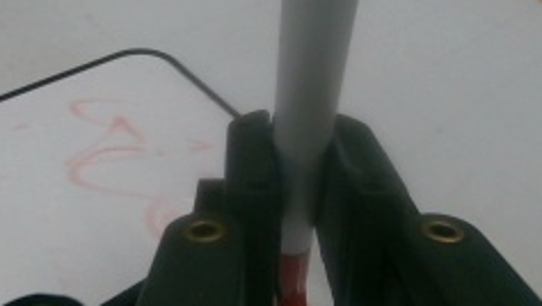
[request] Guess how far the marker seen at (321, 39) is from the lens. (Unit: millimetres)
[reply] 75
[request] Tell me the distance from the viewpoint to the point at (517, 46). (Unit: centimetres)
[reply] 26.7
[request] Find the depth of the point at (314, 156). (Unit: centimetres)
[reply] 9.2
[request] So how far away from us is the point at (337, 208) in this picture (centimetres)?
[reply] 8.6
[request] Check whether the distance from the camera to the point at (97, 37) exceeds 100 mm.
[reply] Yes
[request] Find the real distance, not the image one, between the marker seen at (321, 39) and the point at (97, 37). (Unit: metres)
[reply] 0.184
